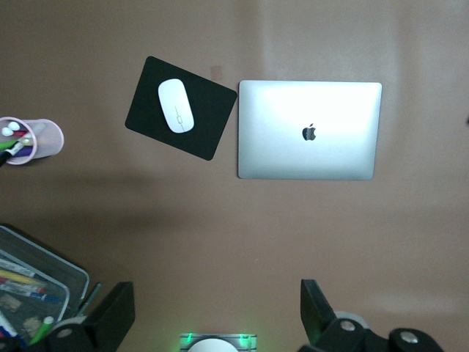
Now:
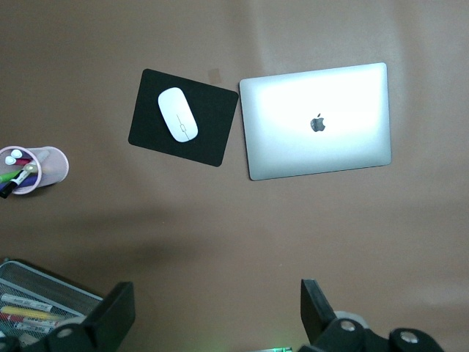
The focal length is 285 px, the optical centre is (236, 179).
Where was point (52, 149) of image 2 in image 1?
[48, 123]
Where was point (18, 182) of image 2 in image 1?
[13, 153]
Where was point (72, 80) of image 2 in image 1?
[75, 57]
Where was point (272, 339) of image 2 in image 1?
[239, 326]
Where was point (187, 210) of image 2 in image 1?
[174, 198]
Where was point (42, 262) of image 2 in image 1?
[29, 230]
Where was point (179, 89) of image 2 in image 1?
[180, 81]
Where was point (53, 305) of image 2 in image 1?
[36, 273]
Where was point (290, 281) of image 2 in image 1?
[264, 275]
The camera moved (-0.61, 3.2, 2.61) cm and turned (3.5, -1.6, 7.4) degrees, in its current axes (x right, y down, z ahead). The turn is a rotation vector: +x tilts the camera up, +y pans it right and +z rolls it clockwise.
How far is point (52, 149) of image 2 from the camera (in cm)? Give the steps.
In image 1: (48, 123)
Lens distortion: small
Corrected for the turn = (48, 123) rotated by (-3.5, 1.6, -7.4) degrees = (56, 165)
Shift in y = 165 − 149 = 16 px
Pixels from centre = 165 − 179 = -14 px
Depth = (focal length × move down − pixels from centre × move ahead) ÷ shift = (285 × 3.2 − (-14) × 2.61) ÷ 16 = (912 − (-36.54)) ÷ 16 = 948.54 ÷ 16 = 59.3 cm
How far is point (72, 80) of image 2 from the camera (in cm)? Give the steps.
In image 1: (75, 57)
Lens distortion: small
Corrected for the turn = (75, 57) rotated by (-3.5, 1.6, -7.4) degrees = (76, 99)
Shift in y = 99 − 80 = 19 px
Pixels from centre = 99 − 179 = -80 px
Depth = (focal length × move down − pixels from centre × move ahead) ÷ shift = (285 × 3.2 − (-80) × 2.61) ÷ 19 = (912 − (-208.8)) ÷ 19 = 1120.8 ÷ 19 = 59.0 cm
